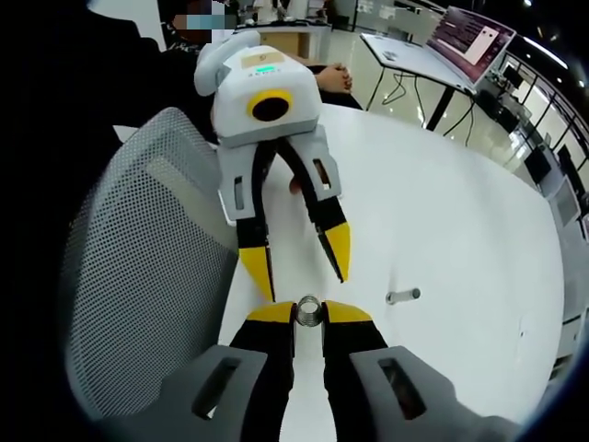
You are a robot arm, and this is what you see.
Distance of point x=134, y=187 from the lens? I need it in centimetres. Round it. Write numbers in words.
thirteen centimetres
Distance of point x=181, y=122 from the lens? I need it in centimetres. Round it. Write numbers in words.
fifteen centimetres
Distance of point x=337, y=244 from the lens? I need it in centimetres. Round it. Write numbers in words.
fifteen centimetres
